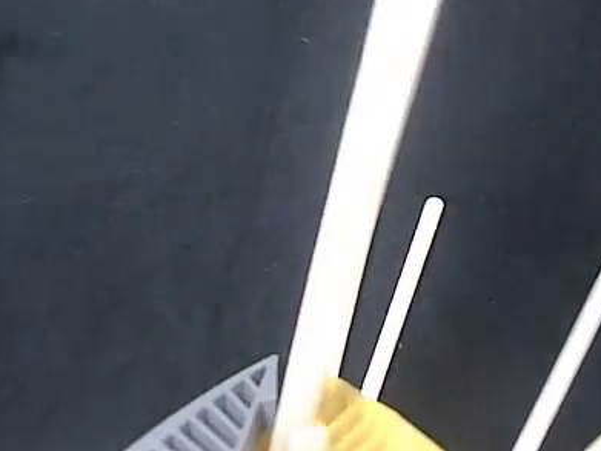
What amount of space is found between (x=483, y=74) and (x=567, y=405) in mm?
107

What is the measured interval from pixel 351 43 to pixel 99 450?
0.487ft

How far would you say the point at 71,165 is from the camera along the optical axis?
218 millimetres

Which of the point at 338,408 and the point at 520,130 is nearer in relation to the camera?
the point at 338,408

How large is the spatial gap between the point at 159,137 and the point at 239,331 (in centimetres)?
6.4

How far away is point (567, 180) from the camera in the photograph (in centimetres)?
21.6

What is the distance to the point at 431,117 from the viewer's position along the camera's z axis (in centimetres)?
21.6

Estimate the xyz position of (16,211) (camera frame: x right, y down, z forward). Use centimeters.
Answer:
(-8.7, -0.4, 21.9)

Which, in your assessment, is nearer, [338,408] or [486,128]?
[338,408]

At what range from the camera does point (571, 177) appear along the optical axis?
216 mm

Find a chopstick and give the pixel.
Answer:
(371, 157)

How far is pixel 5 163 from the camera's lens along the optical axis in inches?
8.60

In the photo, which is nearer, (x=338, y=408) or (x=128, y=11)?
(x=338, y=408)

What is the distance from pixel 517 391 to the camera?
0.713 feet

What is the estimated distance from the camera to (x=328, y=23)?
0.215 m

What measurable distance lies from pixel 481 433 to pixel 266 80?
0.129 metres

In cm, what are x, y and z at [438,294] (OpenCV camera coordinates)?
(4.3, 2.2, 21.7)

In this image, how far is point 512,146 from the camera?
21.5cm
